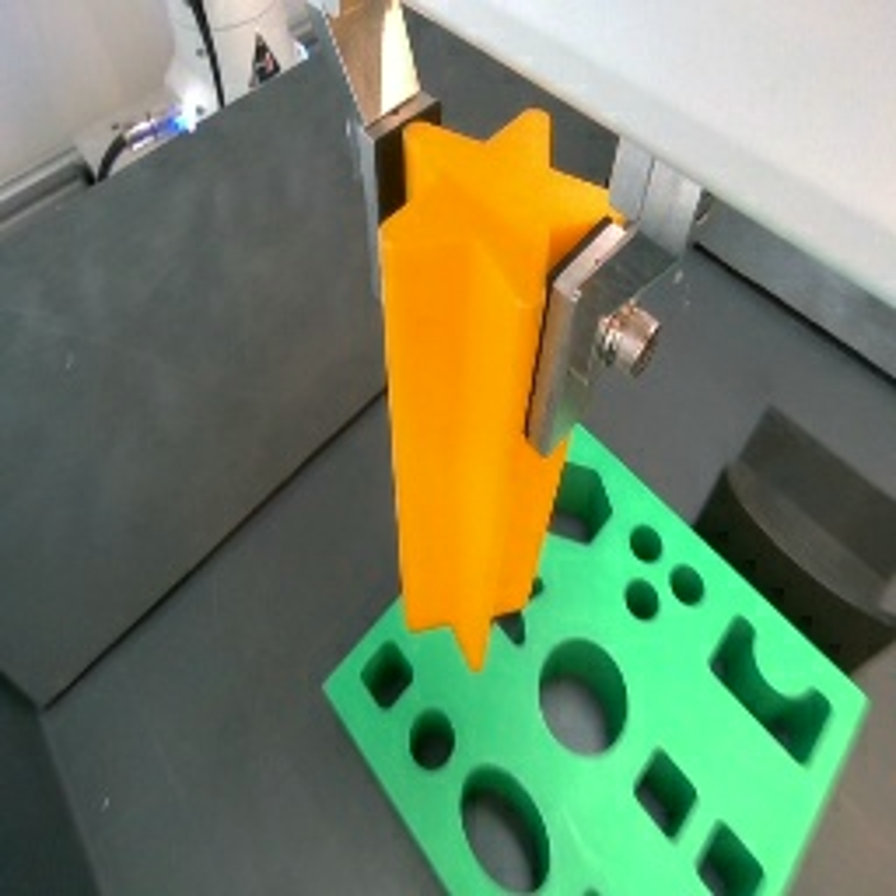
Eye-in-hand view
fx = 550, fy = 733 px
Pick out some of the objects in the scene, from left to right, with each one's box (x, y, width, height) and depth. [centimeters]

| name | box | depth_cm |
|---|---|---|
| green board with holes | [326, 430, 538, 466] | 32.0 |
| black curved plastic block | [696, 410, 200, 262] | 42.3 |

